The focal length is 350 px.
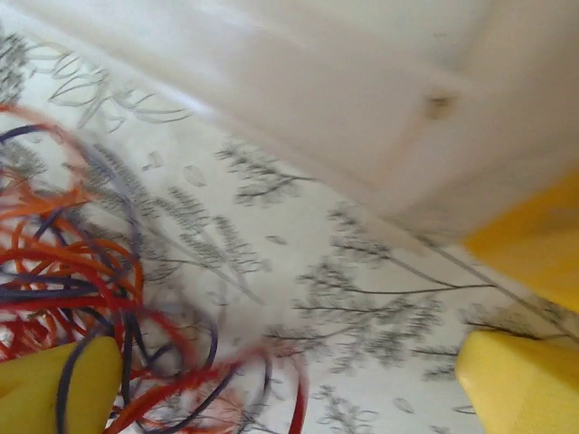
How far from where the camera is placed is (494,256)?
85mm

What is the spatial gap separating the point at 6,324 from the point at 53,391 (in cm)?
5.9

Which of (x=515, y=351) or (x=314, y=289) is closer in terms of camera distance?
(x=515, y=351)

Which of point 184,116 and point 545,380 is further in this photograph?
point 184,116

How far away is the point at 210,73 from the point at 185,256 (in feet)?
0.170

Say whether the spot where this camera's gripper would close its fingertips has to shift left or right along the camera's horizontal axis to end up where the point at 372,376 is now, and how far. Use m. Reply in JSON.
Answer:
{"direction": "right", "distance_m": 0.021}

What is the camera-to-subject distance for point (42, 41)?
0.102 meters

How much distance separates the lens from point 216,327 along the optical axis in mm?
107

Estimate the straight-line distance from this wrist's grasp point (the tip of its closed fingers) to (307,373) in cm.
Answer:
1.5

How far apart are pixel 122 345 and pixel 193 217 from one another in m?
0.044

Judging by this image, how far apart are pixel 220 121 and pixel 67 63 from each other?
5.1cm

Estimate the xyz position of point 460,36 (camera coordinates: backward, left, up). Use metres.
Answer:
(-0.077, -0.037, 0.040)

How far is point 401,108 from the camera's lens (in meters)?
0.084

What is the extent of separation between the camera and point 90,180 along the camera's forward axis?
10.8 centimetres

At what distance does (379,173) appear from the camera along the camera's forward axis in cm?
8.7

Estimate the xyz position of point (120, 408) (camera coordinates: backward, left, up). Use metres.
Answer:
(-0.108, 0.053, -0.059)

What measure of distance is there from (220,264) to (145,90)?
0.053 metres

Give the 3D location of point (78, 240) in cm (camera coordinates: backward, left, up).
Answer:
(-10.8, 6.6, -0.7)

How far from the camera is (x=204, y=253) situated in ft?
0.338

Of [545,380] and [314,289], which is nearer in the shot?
[545,380]

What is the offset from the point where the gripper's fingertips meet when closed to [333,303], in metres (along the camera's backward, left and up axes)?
(-0.003, -0.010, 0.012)

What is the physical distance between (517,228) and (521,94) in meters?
0.031

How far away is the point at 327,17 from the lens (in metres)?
0.082

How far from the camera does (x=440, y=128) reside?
8.3 centimetres

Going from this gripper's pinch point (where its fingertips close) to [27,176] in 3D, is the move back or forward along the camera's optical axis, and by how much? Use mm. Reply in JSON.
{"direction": "forward", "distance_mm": 20}
